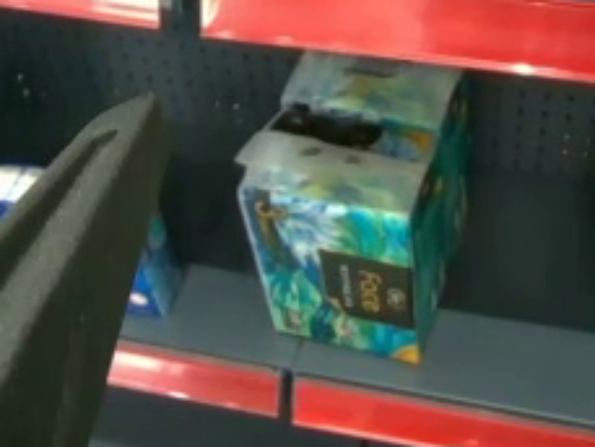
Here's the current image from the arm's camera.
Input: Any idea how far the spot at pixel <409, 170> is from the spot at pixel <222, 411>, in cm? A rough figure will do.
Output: 58 cm
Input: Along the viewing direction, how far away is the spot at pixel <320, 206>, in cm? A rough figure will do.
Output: 61 cm
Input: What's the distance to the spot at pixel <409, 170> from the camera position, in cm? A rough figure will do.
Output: 61 cm
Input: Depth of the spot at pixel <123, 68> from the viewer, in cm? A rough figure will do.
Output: 90 cm
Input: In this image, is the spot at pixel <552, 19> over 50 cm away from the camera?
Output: No
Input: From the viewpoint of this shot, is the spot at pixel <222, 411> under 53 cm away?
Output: No
